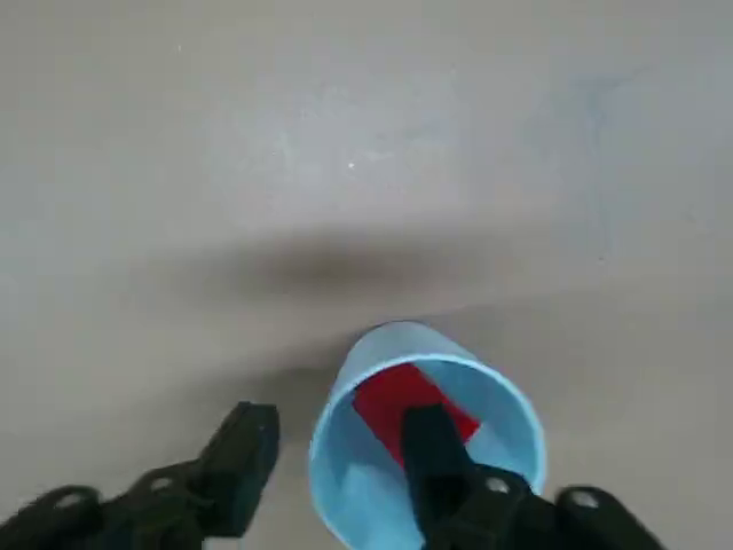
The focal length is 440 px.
Along the camera's viewing axis, the spot at <332, 311> is 21.6 cm out.
A straight line from the spot at <332, 311> to the spot at <318, 162> would be 7.1 cm long.
The camera is separated from the spot at <196, 103> by 19.8 cm.
The spot at <318, 162> has a depth from the camera of 20.5 cm.
